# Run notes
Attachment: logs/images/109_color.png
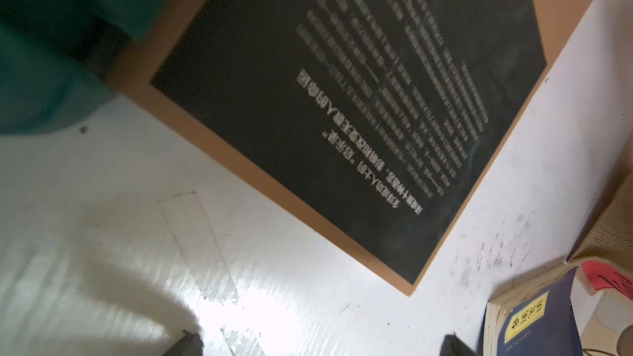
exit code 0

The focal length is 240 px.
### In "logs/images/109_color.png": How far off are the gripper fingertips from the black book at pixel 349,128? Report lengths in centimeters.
8.1 centimeters in a straight line.

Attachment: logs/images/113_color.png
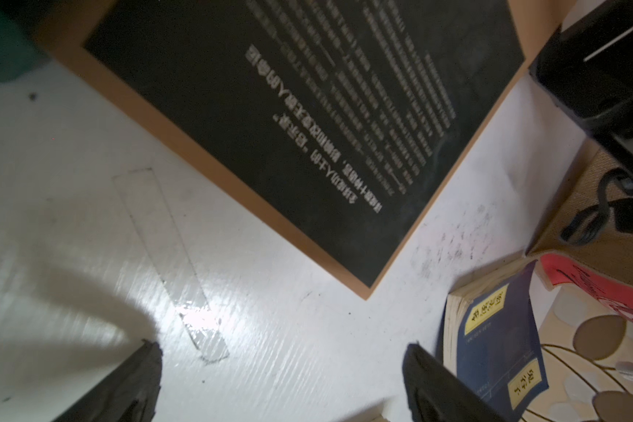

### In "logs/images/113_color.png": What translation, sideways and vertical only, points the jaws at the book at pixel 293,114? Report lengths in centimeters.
I'd say 0.4 centimeters right and 8.0 centimeters up.

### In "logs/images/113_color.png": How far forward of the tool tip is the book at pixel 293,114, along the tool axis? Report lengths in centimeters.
I'd say 3.1 centimeters.

